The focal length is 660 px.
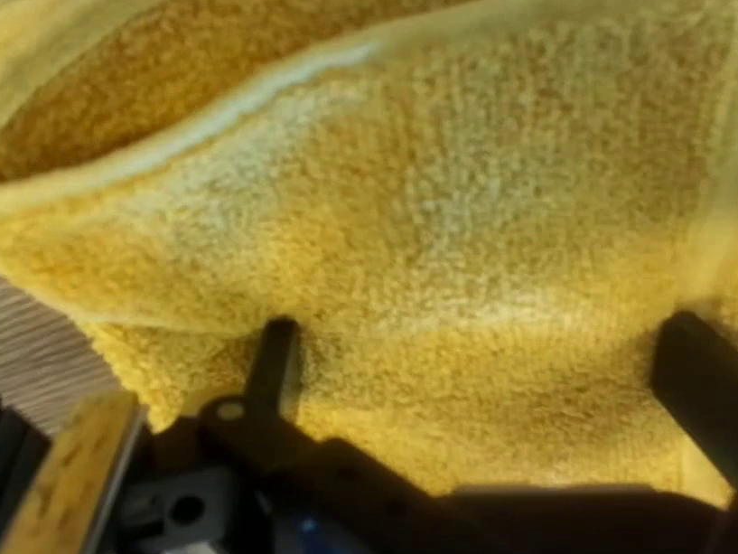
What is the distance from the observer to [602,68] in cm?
11.8

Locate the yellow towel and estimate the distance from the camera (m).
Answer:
(513, 185), 0.129 m

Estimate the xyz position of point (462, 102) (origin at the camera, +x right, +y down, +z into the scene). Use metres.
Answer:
(0.017, -0.032, 0.120)

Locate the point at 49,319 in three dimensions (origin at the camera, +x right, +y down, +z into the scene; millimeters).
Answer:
(-80, 11, 166)

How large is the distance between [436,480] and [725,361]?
0.079 m

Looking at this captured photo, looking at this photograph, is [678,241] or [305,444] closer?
[305,444]

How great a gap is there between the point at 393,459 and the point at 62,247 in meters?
0.095

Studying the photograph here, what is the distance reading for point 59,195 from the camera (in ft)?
0.409

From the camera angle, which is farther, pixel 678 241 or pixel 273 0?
pixel 678 241

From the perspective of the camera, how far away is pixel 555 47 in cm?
11.6

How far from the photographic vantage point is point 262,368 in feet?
0.430

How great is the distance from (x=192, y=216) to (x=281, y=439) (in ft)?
0.169

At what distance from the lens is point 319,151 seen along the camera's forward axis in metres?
0.126

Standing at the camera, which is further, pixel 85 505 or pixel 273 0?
pixel 273 0

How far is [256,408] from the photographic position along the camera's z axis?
0.116 metres

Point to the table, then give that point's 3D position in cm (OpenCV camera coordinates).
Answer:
(17,338), at (-9.0, 1.6, 17.0)

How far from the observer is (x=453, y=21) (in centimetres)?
11.3

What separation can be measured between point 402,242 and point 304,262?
0.070 ft

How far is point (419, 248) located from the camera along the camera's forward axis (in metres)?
0.136
